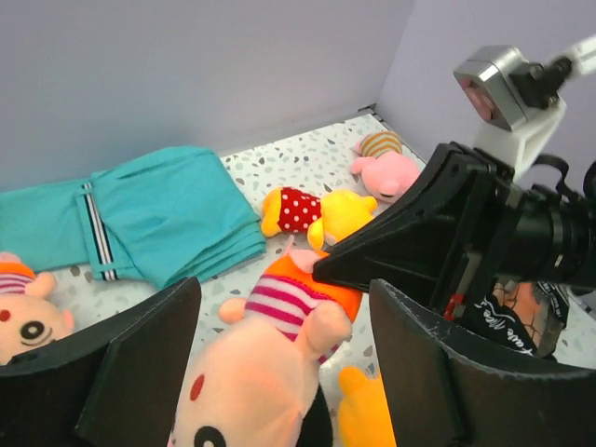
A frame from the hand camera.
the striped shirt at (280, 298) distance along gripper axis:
43 millimetres
